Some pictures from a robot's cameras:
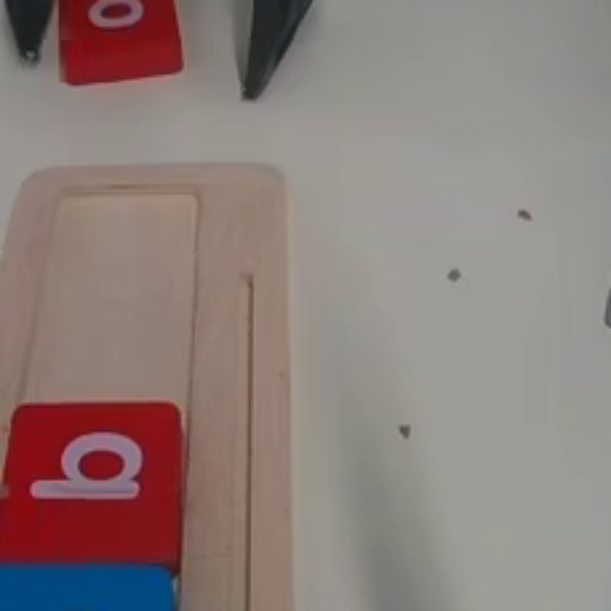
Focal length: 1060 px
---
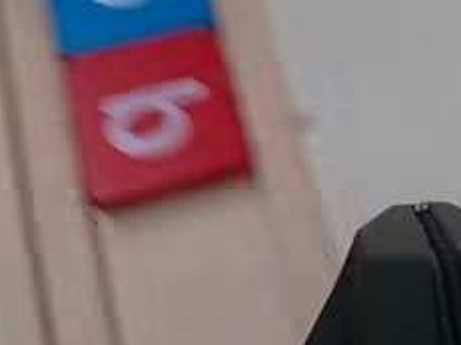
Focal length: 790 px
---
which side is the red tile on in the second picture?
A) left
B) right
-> A) left
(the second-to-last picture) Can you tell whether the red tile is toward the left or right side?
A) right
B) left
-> B) left
